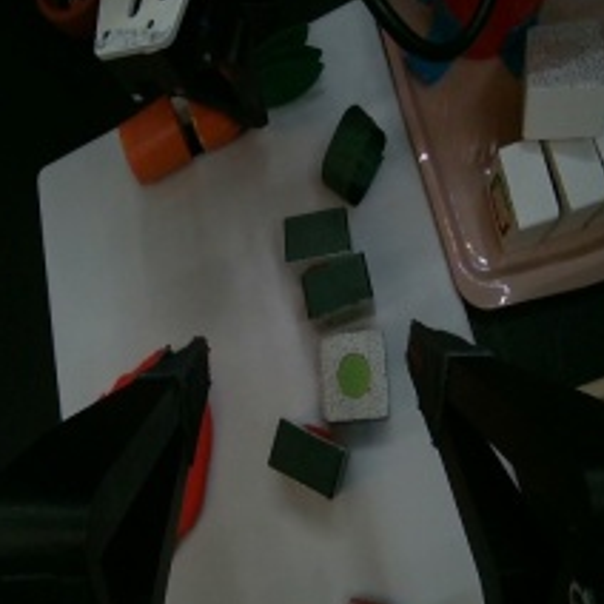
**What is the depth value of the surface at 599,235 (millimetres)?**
~259 mm

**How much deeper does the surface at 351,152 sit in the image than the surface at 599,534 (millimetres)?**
~180 mm

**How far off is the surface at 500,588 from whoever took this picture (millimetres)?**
~102 mm

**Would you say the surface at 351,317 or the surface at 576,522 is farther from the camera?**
The surface at 351,317

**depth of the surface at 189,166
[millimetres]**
~316 mm

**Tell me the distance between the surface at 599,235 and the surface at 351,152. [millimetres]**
~146 mm

